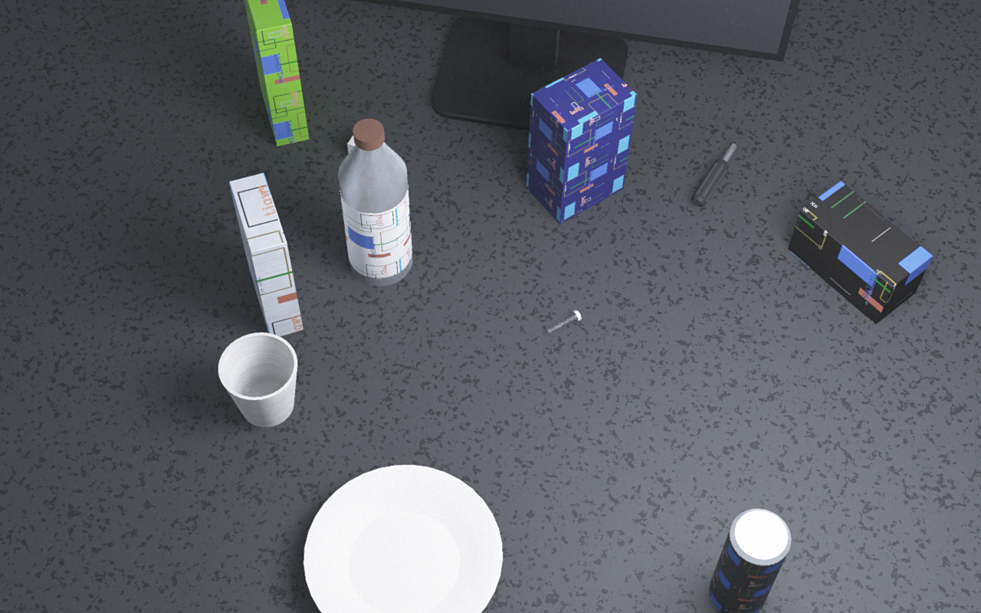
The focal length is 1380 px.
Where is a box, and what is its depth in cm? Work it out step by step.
Pixel: (858, 252)
Edge pixels: (806, 206), (911, 296)
Span in pixels = √((911 - 806)² + (296 - 206)²) = 138 px
True span ≈ 14.8 cm
Distance from the camera = focal length · true span / span in pixels = 1380 · 14.8 / 138 = 148.0 cm
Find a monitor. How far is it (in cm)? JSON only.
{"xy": [541, 54], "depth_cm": 163.7}
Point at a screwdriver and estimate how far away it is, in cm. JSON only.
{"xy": [712, 178], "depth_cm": 155.8}
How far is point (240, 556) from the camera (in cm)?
131.7
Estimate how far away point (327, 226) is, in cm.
153.7
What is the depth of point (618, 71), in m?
1.658
